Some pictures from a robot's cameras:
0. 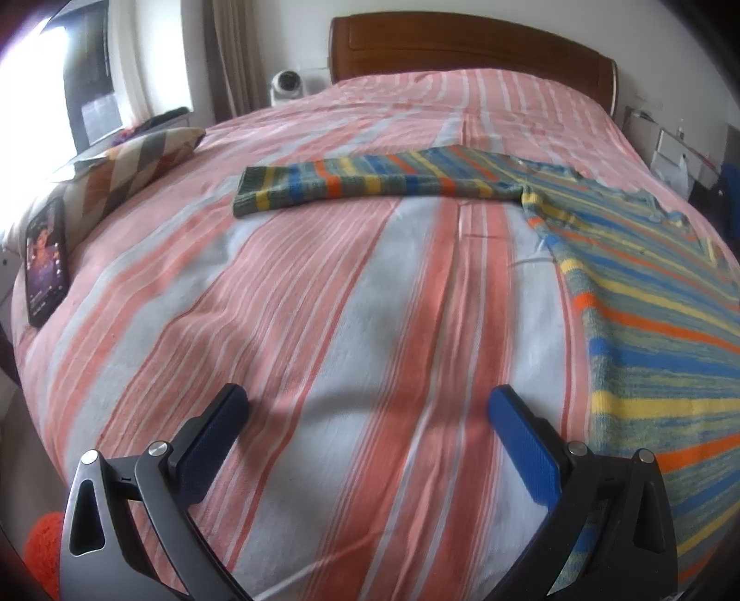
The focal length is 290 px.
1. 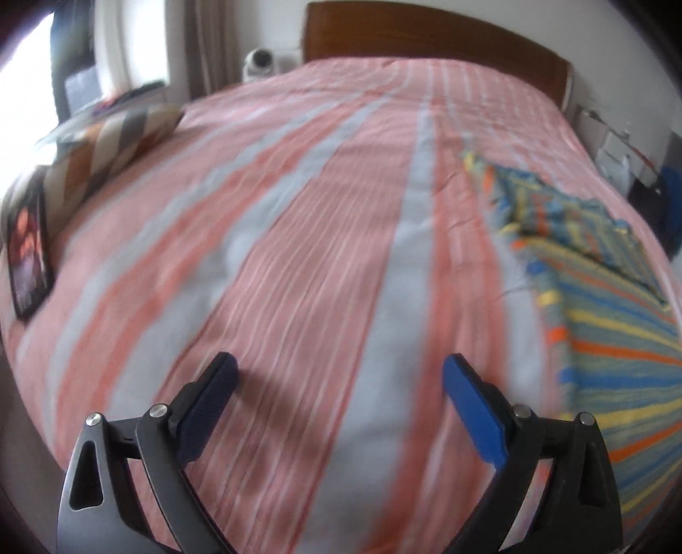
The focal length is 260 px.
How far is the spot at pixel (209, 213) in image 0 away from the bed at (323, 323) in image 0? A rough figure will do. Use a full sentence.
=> The spot at pixel (209, 213) in image 0 and the bed at (323, 323) in image 0 are 16 cm apart.
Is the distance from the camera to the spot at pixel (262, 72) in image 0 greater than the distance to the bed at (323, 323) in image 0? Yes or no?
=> Yes.
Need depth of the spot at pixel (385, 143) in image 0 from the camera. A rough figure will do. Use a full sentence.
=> The spot at pixel (385, 143) in image 0 sits 32 cm from the camera.
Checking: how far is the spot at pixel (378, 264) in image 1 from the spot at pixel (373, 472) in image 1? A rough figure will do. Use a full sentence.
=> The real-world distance between the spot at pixel (378, 264) in image 1 and the spot at pixel (373, 472) in image 1 is approximately 11 cm.
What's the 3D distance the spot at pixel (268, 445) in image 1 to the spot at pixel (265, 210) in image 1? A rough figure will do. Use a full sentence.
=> Between the spot at pixel (268, 445) in image 1 and the spot at pixel (265, 210) in image 1, the distance is 16 cm.
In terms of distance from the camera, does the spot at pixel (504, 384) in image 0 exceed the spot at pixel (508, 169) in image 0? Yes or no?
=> No.
